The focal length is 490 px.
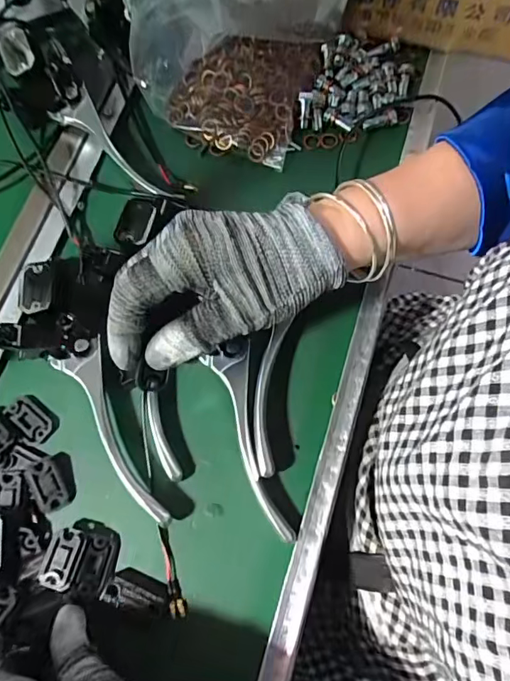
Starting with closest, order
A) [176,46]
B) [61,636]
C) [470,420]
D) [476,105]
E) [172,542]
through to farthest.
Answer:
[470,420] < [61,636] < [172,542] < [176,46] < [476,105]

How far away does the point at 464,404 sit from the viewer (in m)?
0.221

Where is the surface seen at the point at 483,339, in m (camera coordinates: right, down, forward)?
(0.112, 0.000, 0.240)

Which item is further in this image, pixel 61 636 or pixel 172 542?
pixel 172 542

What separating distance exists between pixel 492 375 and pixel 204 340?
0.462 ft

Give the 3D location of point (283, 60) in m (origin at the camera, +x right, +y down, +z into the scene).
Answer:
(0.025, -0.248, 0.433)

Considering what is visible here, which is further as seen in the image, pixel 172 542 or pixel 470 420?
pixel 172 542

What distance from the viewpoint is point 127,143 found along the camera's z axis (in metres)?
0.432

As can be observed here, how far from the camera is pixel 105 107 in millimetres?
440

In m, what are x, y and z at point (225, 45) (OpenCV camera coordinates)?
(-0.026, -0.260, 0.431)

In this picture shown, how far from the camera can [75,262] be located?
397mm

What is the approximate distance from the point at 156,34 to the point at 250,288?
27.8 cm

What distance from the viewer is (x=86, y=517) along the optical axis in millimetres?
343

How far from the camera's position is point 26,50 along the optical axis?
411 mm

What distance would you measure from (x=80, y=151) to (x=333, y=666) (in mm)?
499

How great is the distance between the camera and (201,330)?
0.261m

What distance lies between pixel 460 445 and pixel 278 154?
301mm

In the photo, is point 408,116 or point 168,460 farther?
point 408,116

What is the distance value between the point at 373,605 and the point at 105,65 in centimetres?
50.8

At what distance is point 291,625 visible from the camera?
319 millimetres

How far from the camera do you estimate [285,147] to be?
0.423 metres

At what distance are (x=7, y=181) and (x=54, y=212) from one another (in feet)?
0.200

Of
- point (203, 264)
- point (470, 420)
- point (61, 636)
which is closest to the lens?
point (470, 420)
